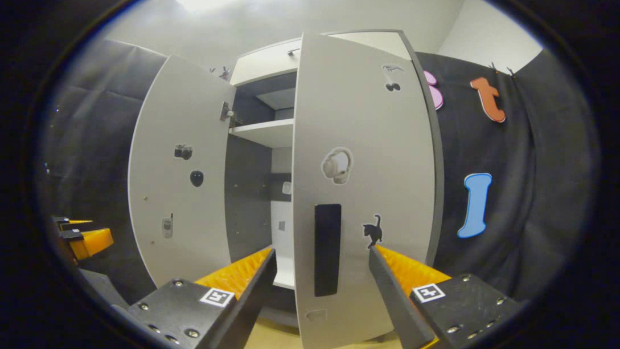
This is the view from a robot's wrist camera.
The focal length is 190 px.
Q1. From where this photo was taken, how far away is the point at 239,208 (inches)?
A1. 20.4

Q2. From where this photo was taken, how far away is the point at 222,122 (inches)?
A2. 16.5

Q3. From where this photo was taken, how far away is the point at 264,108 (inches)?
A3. 24.2

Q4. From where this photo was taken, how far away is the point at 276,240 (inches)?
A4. 27.9

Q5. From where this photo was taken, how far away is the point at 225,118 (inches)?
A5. 16.8

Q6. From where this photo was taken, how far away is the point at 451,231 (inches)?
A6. 21.8

